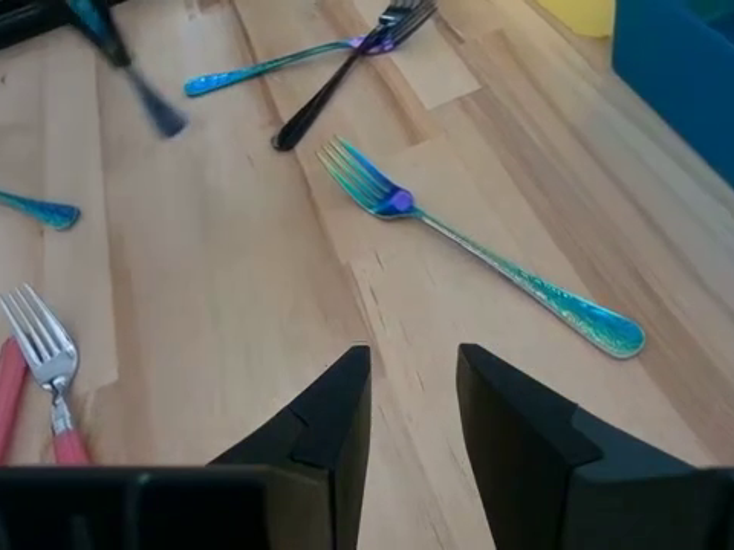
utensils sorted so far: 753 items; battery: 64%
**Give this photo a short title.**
Forks scattered on a wooden table

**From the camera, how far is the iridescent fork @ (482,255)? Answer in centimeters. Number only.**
26.7

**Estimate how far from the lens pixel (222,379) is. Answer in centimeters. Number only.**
26.1

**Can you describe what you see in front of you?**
Several pieces of cutlery, including shiny blue-green, black and red-handled ones, lie on a light wooden surface, with my black gripper fingers in the foreground and part of a blue object at the upper right.

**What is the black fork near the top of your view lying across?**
A blue and purple fork

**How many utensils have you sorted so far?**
753 items

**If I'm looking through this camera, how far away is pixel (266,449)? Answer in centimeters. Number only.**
6.2

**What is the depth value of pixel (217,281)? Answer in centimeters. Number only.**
29.4

